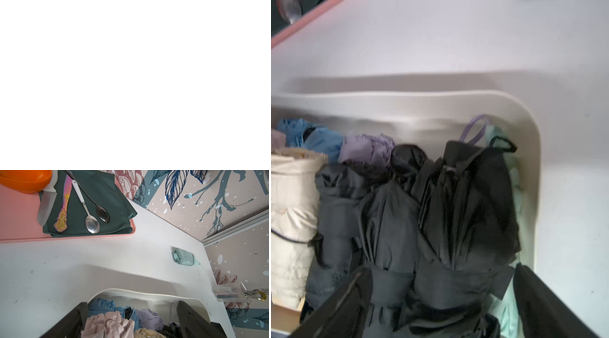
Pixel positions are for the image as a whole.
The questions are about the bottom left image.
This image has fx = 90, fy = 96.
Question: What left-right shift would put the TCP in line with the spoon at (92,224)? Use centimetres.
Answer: Left 12 centimetres.

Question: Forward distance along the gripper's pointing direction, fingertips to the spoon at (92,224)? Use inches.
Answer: 8 inches.

